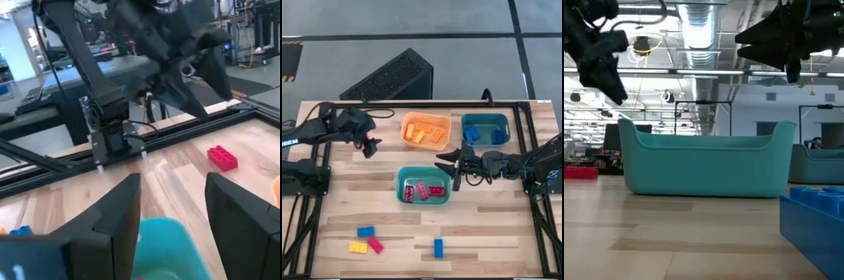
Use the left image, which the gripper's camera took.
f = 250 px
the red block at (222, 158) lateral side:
Right.
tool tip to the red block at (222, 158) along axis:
0.343 m.
